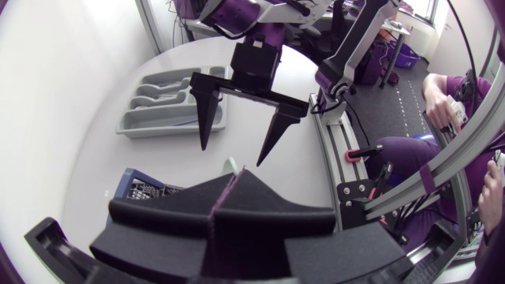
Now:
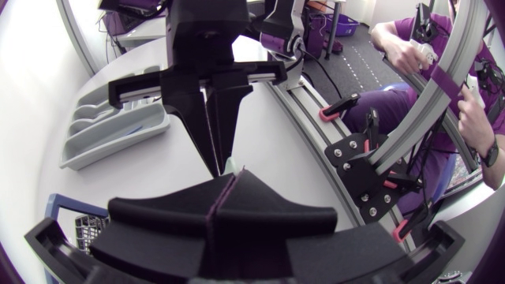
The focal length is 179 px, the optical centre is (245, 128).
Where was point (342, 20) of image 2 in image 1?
[404, 51]
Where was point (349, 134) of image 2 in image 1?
[363, 178]
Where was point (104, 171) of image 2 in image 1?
[157, 147]
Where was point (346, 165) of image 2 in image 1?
[348, 202]
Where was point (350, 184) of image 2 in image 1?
[345, 219]
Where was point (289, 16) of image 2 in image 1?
[343, 65]
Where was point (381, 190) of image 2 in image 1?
hidden
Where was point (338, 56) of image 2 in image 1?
[392, 87]
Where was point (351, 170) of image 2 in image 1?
[350, 208]
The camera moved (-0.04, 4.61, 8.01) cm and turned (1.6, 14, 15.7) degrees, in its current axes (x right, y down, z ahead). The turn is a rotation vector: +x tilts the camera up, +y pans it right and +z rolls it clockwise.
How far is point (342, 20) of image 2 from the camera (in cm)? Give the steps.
Match in image 1: (404, 51)
Lens distortion: too large to triangulate
Depth by eye ≈ 236.0 cm
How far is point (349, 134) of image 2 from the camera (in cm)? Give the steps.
Match in image 1: (363, 178)
Lens distortion: too large to triangulate
Depth by eye ≈ 30.5 cm
